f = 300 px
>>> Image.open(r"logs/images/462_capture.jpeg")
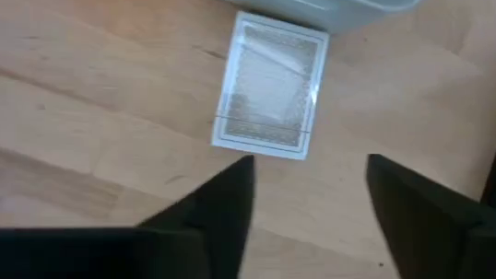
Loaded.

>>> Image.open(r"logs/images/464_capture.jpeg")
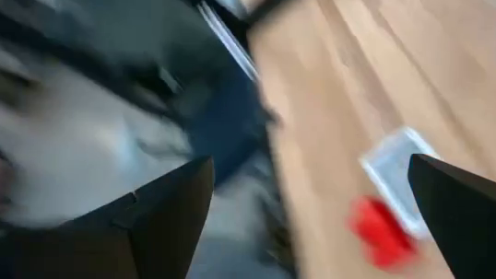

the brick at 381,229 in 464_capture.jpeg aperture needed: 39 millimeters
